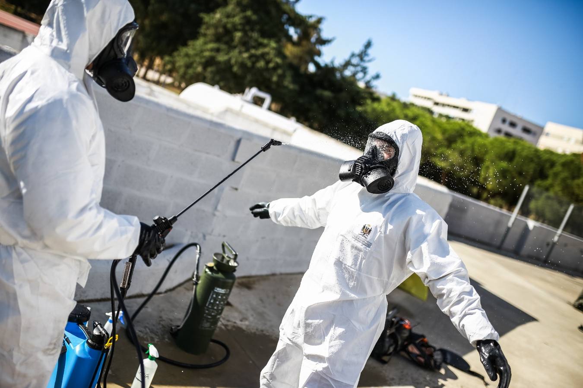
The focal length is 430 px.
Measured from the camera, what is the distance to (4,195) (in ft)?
4.98

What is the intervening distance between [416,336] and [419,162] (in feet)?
8.60

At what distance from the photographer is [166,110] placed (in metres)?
3.56

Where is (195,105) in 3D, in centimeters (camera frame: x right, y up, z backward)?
(-247, 227, -1112)

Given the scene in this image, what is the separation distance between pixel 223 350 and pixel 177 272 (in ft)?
3.03

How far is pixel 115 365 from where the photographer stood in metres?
2.71

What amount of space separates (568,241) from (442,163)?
11.1 m

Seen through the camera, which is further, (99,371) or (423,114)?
(423,114)

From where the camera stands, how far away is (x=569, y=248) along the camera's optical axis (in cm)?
1284

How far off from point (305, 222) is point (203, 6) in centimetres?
2673

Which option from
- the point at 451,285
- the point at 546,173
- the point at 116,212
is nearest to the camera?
the point at 451,285

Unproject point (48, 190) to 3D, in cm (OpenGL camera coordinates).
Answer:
(-79, 1, -141)

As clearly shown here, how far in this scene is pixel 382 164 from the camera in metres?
2.39

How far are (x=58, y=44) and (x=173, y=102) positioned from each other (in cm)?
871

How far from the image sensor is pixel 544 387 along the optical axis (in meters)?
4.34

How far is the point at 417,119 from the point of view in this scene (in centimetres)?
2673

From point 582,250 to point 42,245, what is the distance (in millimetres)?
13229

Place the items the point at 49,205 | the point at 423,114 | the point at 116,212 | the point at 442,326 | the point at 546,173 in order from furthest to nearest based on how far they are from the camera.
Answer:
the point at 423,114
the point at 546,173
the point at 442,326
the point at 116,212
the point at 49,205

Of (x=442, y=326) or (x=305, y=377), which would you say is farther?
(x=442, y=326)

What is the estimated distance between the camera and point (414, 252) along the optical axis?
7.08ft

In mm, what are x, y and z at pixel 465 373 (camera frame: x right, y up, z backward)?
(1719, -1779, -4277)

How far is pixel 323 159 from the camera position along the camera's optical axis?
495cm

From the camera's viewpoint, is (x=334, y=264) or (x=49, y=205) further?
(x=334, y=264)
